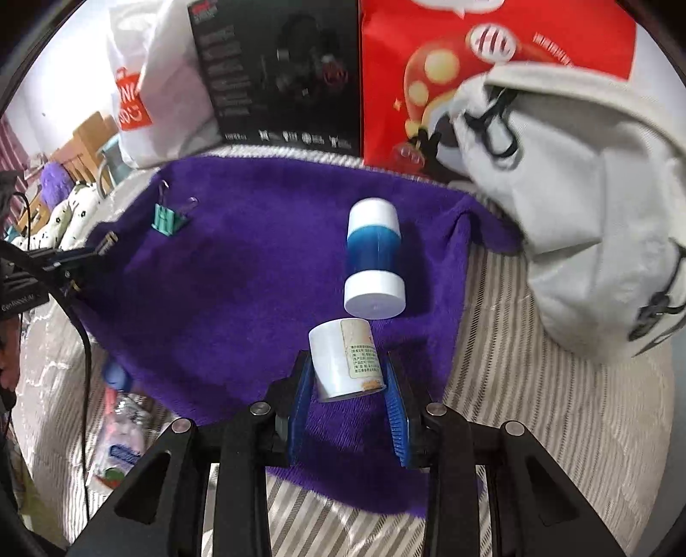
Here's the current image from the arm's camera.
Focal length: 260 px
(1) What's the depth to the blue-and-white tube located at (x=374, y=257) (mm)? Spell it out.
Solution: One hundred fifty millimetres.
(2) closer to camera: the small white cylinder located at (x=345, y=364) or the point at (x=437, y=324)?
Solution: The small white cylinder located at (x=345, y=364).
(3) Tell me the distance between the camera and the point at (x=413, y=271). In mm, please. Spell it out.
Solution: One hundred eighty-four millimetres.
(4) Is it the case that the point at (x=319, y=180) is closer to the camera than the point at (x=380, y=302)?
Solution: No.
